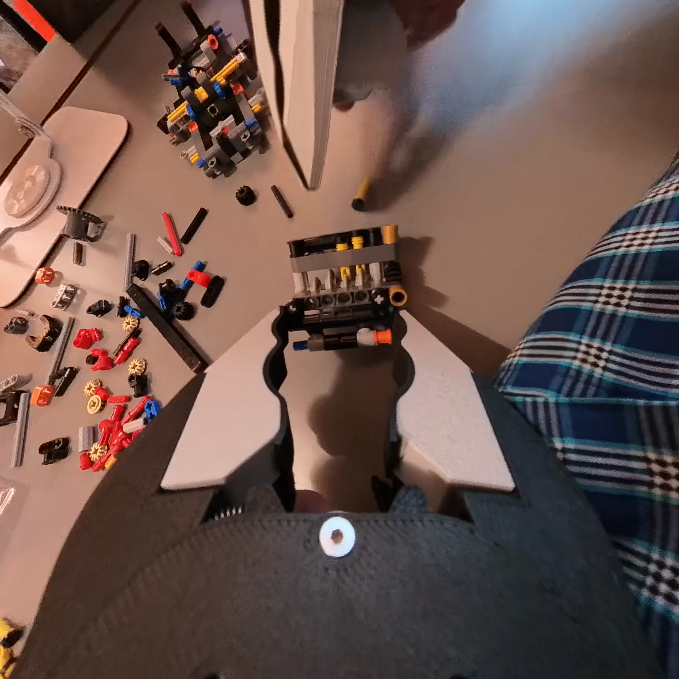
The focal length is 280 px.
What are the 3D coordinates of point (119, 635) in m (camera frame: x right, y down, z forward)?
(-0.030, 0.041, 0.039)

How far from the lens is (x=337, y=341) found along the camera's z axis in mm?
133

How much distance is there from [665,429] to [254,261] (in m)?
0.20

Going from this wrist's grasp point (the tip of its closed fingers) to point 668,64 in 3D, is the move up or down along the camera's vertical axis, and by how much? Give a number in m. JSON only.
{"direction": "up", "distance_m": 0.124}

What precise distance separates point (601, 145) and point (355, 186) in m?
0.13

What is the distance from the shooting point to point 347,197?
0.609 feet

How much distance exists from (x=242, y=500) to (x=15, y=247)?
1.318 feet

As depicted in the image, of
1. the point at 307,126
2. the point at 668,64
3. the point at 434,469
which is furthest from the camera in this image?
the point at 668,64

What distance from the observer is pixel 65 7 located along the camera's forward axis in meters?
0.37

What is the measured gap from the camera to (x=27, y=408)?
22.3cm

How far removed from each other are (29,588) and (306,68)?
324 mm

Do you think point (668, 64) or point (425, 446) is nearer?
point (425, 446)

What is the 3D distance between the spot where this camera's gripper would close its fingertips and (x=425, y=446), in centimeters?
9.5

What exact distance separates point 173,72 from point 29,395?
0.31 m

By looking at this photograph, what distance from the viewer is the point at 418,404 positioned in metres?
0.08

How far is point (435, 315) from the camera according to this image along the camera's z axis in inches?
5.83

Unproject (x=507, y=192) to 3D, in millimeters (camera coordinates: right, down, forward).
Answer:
(91, -79, 154)

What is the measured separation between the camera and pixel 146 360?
0.657 feet

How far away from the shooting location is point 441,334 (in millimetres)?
145

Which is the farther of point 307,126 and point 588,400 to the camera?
point 307,126

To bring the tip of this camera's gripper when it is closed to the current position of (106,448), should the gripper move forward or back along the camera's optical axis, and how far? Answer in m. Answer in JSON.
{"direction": "forward", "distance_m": 0.036}

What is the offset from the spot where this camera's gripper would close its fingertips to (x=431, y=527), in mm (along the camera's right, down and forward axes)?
(16, 49, -101)

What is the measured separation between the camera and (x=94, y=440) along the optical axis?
19.5 centimetres

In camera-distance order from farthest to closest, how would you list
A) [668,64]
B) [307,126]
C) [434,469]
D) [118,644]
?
[668,64] > [307,126] > [434,469] > [118,644]

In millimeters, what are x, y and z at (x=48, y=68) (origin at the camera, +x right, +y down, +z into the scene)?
(-408, -381, 400)

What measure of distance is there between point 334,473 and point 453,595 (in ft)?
0.35

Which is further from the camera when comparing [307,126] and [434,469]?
[307,126]
